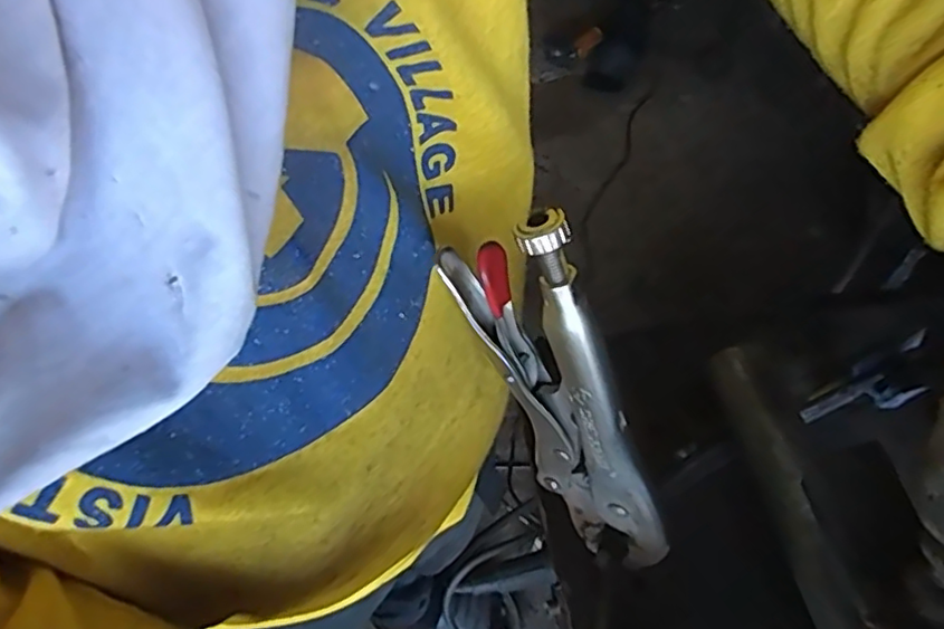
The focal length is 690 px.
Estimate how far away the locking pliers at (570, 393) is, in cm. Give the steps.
Opposite edges: (533, 213), (644, 567)
True size across the view ≈ 13.6 cm
Apparent size = sqrt((644 - 533)^2 + (567 - 213)^2) = 371 px
Depth = focal length * true size / apparent size = 690 * 13.6 / 371 = 25.3 cm
